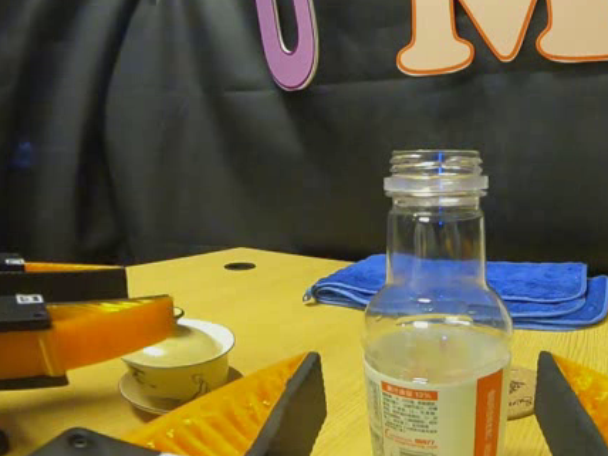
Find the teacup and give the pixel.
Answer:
(185, 360)

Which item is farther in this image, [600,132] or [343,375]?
[600,132]

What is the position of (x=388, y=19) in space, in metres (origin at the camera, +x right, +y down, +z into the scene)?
(0.121, -0.382, 0.655)

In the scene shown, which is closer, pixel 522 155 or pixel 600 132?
pixel 600 132

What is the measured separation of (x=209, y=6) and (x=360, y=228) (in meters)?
0.64

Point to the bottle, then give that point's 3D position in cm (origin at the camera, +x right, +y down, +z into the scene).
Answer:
(435, 351), at (4.1, 4.7, 14.1)

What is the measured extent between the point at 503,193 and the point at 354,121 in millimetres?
285

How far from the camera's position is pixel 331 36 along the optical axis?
73.0 cm

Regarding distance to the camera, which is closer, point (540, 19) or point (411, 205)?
point (411, 205)

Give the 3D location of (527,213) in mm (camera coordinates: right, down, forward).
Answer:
(311, -17, 581)

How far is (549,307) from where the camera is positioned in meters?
0.42

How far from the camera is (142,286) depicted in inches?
26.96

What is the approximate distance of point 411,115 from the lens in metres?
0.67

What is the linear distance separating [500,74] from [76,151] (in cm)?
77.4

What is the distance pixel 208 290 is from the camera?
2.159 feet

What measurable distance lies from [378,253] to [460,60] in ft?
1.27

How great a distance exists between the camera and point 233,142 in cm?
91.4

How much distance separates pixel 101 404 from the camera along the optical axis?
0.31 meters

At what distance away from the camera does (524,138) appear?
560mm
